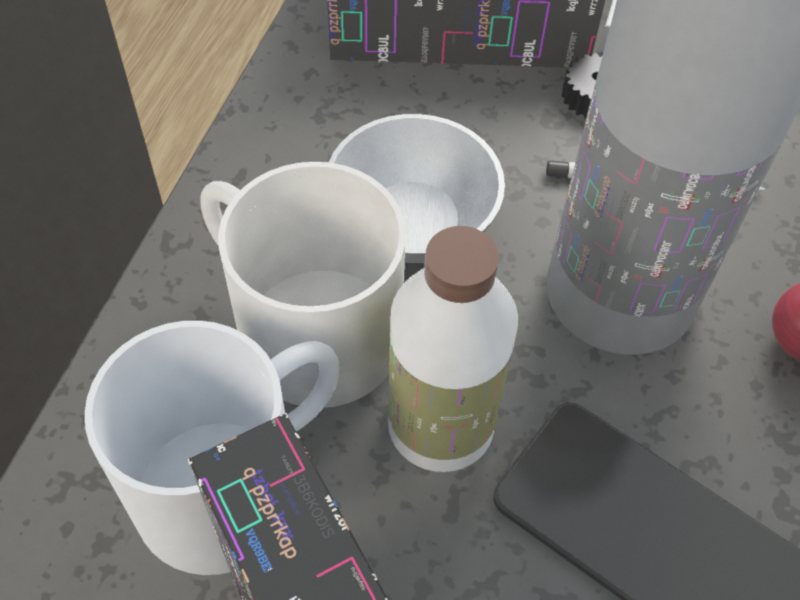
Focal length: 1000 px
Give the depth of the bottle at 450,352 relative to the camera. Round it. 43 centimeters
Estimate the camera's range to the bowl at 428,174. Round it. 62 centimeters
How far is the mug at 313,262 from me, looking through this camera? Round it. 58 centimeters
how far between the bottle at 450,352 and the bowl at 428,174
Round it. 22 centimeters
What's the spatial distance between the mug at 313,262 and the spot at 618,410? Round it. 19 centimeters
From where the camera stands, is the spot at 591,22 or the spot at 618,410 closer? the spot at 618,410
